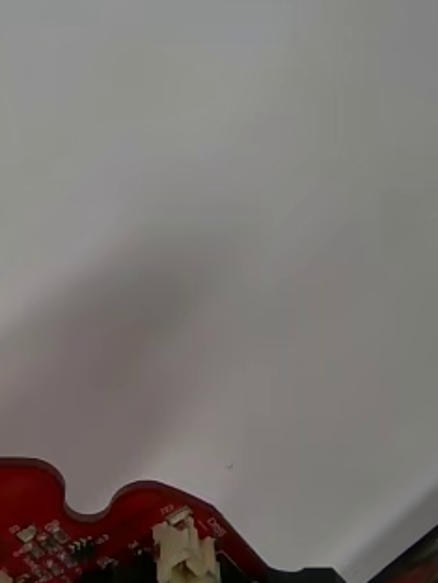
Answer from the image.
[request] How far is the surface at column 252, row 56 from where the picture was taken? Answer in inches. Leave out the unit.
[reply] 5.3
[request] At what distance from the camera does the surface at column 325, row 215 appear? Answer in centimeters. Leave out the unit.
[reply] 14.9
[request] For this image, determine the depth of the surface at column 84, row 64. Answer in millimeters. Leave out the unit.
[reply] 129
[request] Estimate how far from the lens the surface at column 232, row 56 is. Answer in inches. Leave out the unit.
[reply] 5.3
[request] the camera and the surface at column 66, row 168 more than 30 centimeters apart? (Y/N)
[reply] N
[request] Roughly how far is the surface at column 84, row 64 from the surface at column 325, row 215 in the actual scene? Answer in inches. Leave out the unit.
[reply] 2.2
